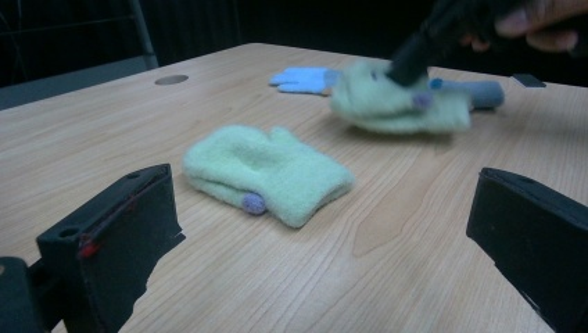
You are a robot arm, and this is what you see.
Moving the blue glove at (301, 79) and the green mitten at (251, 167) only sideways so that one eclipses the other as seen from the camera, which gets eclipsed, the blue glove or the green mitten?

the blue glove

If the camera were focused on the green mitten, would switching to the blue glove mean focusing farther away?

yes

